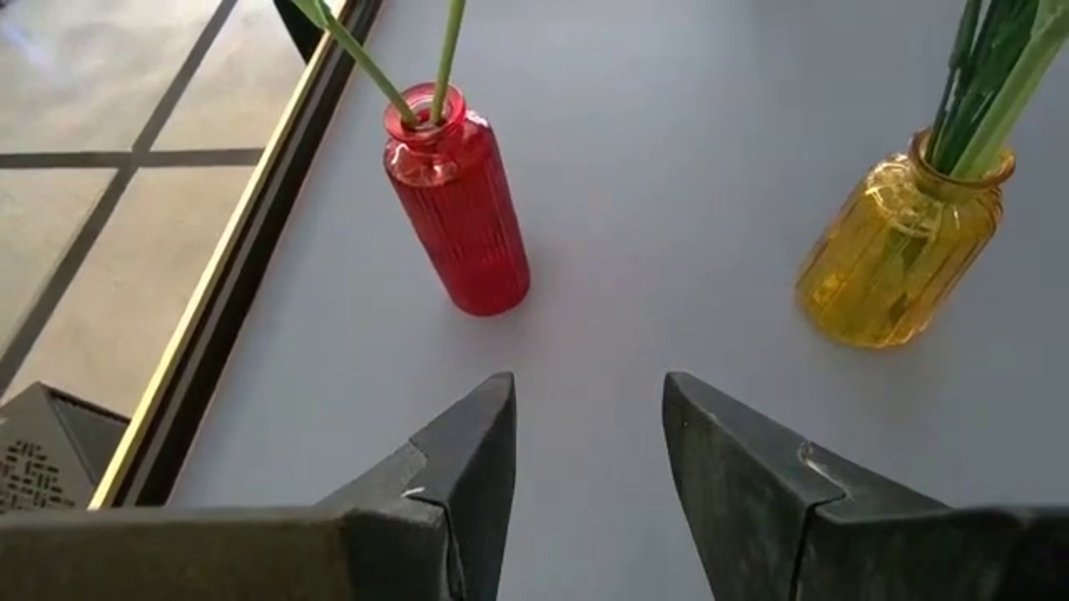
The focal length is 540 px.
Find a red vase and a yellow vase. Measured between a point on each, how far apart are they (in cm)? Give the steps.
Red vase: pixel (455, 211), depth: about 24.5 cm
Yellow vase: pixel (892, 251), depth: about 23.7 cm
Gap across the image: about 19.5 cm
Depth gap = 24.5 - 23.7 = 0.8 cm
Total distance = sqrt(gap across the image^2 + depth gap^2) = sqrt(19.5^2 + 0.8^2) = 19.5 cm
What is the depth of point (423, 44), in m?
0.466
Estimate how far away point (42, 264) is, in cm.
157.4
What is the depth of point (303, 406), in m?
0.311
